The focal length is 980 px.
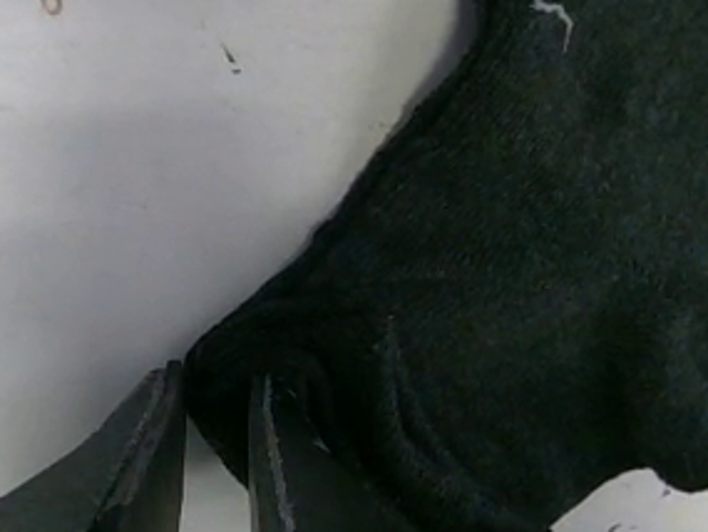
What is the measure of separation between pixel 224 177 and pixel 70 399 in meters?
0.041

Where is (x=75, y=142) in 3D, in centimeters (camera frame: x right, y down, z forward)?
(-3.7, -1.6, 12.7)

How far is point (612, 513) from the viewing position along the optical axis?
8.64 inches

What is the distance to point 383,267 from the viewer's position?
6.01 inches

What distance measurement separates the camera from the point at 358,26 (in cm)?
14.0

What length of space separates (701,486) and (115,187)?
5.15 inches

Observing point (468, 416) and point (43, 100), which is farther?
point (468, 416)

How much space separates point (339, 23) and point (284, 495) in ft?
0.237

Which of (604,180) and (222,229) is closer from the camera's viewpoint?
(222,229)

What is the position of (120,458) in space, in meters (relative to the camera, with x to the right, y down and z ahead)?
(-0.025, 0.021, 0.102)

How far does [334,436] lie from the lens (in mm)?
154

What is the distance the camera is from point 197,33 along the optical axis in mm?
129

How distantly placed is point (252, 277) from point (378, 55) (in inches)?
1.50

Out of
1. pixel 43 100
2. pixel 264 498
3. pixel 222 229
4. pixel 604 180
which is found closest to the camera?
pixel 264 498

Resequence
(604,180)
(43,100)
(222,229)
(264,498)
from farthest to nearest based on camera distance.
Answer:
(604,180)
(222,229)
(43,100)
(264,498)

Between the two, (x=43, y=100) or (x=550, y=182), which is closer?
(x=43, y=100)

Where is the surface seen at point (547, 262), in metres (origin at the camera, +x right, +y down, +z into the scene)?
(0.032, -0.001, 0.165)

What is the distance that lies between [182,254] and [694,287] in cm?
9.5

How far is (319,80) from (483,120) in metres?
0.026

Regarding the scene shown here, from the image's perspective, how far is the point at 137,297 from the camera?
0.141m

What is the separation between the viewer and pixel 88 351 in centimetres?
14.1

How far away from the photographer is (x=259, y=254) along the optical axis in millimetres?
148

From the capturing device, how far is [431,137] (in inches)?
5.84
